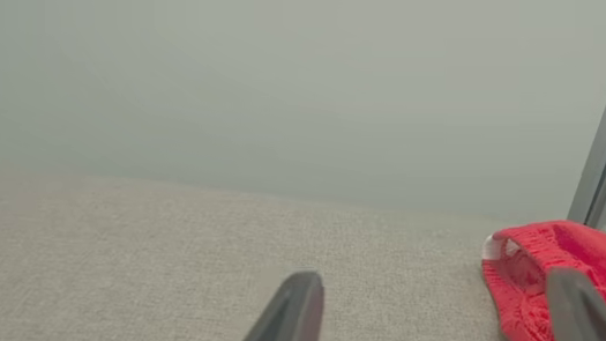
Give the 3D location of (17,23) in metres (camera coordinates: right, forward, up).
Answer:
(-0.289, 0.683, 0.150)

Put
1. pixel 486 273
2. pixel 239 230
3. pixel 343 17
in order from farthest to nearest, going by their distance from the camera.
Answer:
pixel 343 17, pixel 239 230, pixel 486 273

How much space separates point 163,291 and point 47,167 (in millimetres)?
493

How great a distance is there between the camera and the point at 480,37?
641 millimetres

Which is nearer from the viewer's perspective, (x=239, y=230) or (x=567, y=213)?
(x=239, y=230)

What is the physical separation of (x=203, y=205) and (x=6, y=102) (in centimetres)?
40.8

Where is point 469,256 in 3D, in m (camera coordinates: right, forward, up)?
(0.110, 0.370, -0.058)

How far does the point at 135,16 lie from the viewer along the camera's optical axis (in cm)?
66.9

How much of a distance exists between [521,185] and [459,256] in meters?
0.385

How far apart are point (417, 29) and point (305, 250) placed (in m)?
0.373

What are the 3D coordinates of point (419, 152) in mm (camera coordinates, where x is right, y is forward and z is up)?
(143, 705, 22)

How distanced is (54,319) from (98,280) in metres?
0.035

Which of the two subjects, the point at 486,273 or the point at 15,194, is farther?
the point at 15,194

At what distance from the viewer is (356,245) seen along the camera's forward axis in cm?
37.2

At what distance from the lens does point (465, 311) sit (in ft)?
1.002

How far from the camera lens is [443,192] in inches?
28.49

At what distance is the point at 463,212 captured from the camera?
0.730 meters

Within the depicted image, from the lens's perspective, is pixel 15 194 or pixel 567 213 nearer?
pixel 15 194

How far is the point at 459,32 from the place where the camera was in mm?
641

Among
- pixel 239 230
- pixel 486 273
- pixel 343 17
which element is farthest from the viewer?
pixel 343 17

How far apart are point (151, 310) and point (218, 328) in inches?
1.41

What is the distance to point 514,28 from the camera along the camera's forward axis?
63.2 cm

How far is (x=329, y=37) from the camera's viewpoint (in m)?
0.660
